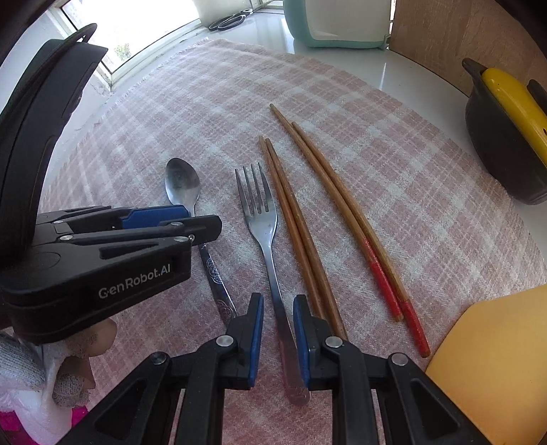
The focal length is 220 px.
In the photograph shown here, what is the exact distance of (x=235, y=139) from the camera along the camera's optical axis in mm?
198

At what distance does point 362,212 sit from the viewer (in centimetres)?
14.6

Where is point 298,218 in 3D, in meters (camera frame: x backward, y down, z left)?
(-0.155, -0.003, -0.018)

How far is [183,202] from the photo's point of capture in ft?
0.59

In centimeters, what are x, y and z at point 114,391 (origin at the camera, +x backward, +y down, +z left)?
(-4.0, 5.3, 5.2)

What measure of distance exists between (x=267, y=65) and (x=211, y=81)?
7.9 cm

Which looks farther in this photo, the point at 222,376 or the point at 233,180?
the point at 233,180

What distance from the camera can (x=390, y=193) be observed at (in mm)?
154

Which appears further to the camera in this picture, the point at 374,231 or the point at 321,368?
the point at 374,231

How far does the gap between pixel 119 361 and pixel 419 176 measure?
1.065ft

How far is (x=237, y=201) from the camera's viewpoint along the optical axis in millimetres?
173

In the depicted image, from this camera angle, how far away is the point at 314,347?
7.2 centimetres

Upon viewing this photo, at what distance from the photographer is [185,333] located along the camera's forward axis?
14.3cm

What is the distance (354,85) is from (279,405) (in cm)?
31.2

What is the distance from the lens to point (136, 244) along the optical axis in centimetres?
7.3

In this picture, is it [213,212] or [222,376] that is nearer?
[222,376]

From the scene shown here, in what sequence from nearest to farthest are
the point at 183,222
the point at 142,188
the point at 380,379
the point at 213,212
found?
1. the point at 380,379
2. the point at 183,222
3. the point at 213,212
4. the point at 142,188

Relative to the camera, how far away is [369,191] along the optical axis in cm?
15.8

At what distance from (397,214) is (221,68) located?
0.30m

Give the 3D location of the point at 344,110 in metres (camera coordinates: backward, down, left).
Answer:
(-0.190, -0.112, -0.070)

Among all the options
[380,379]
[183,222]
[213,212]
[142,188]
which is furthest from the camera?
[142,188]

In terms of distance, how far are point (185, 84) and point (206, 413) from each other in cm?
36.1

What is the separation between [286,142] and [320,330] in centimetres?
15.5
